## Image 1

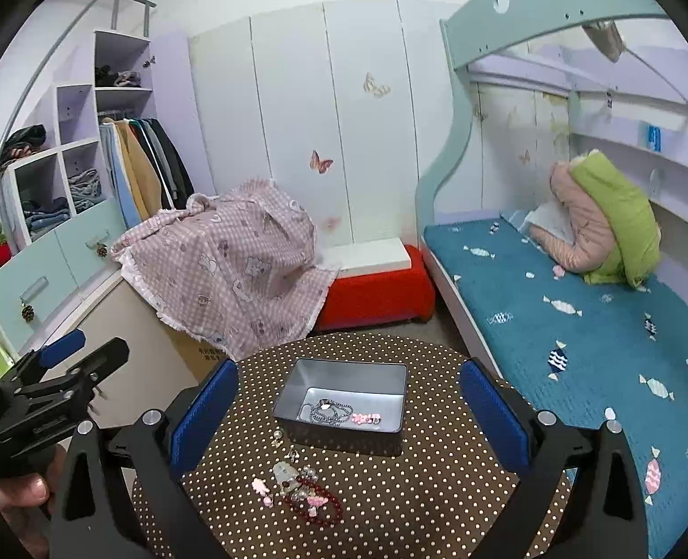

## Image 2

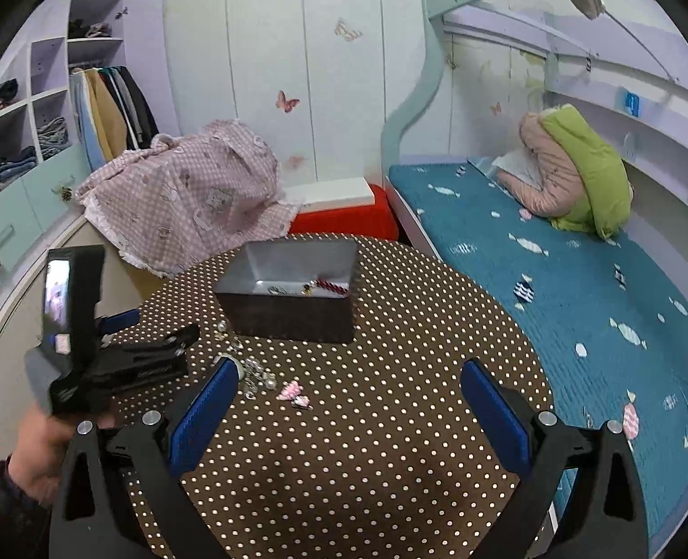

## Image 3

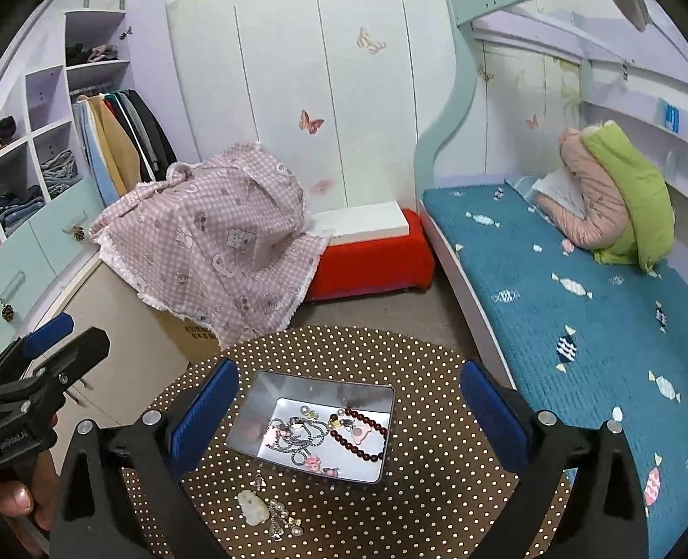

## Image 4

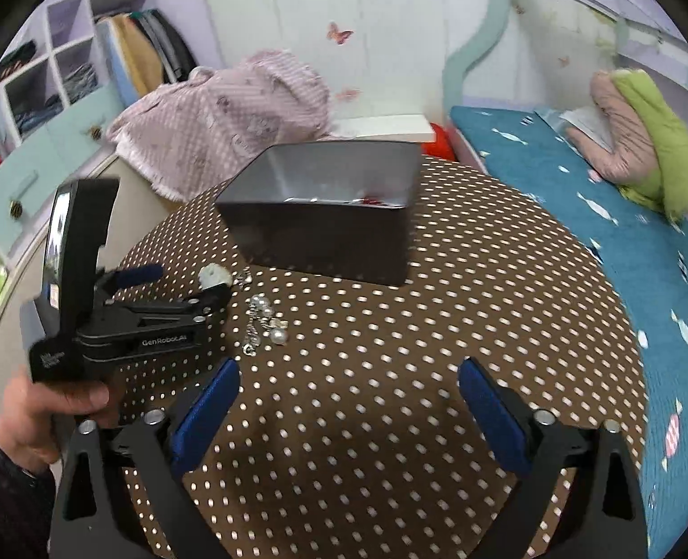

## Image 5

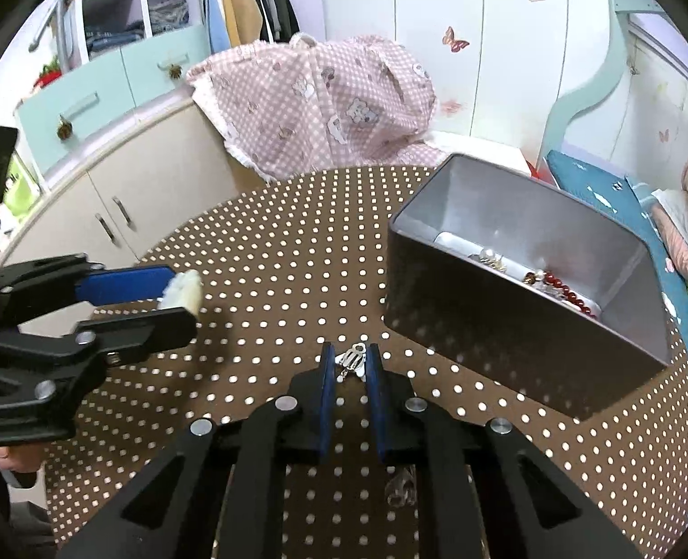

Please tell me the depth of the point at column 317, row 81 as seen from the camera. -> 56.5 cm
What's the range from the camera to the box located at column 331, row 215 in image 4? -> 16.0 cm
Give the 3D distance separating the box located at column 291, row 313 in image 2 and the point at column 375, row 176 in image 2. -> 144.7 cm
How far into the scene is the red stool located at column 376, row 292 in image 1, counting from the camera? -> 134.9 cm
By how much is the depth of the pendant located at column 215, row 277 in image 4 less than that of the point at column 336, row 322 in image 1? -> 121.6 cm
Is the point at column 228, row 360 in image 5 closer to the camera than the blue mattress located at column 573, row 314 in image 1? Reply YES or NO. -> YES
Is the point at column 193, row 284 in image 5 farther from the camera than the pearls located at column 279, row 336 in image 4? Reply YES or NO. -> NO
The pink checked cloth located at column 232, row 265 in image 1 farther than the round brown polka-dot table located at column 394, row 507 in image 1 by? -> 66.8 cm
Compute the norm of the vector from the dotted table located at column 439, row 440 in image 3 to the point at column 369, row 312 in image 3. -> 112.5 cm
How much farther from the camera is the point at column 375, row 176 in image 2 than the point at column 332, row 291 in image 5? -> 136.9 cm
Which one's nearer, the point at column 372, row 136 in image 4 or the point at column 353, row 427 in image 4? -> the point at column 353, row 427 in image 4
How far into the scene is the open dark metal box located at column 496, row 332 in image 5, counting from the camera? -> 10.1 cm
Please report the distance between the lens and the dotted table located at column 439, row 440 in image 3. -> 24.1 cm
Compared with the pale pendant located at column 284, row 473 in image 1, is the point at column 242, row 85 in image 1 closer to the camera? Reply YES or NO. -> NO
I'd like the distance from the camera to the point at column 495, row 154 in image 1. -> 130.6 cm
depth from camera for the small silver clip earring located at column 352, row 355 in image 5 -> 14.0 cm
